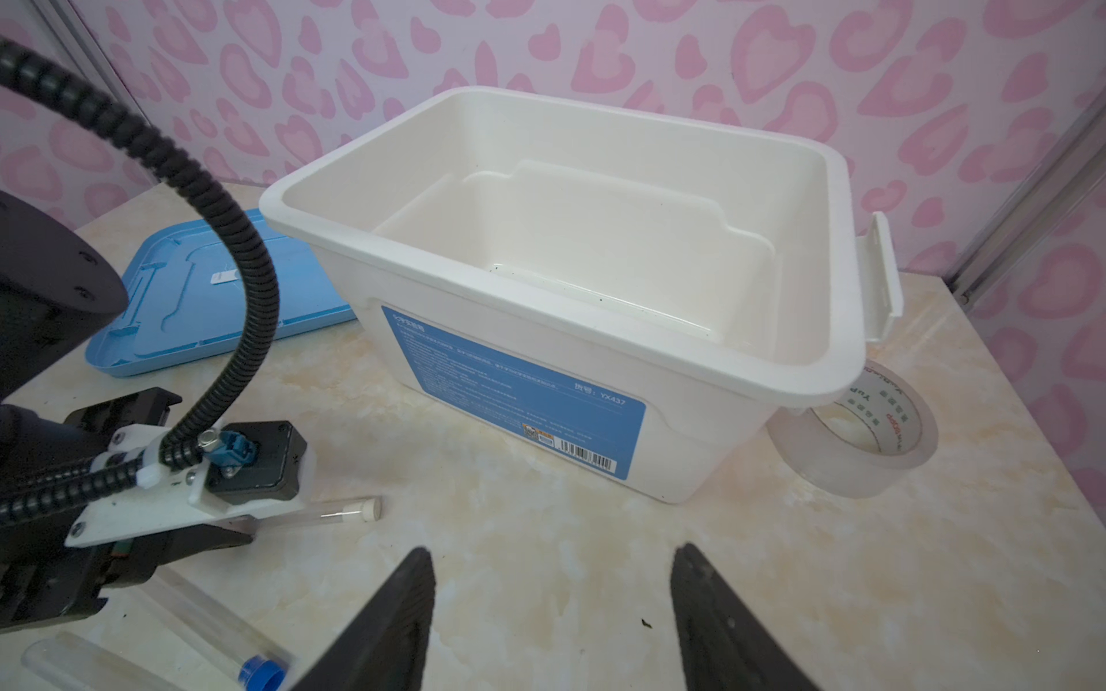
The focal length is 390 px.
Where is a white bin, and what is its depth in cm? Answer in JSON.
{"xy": [597, 272], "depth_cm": 41.2}
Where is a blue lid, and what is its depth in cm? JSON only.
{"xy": [182, 320], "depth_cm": 40.5}
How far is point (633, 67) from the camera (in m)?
0.42
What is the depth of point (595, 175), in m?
0.35
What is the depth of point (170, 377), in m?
0.37
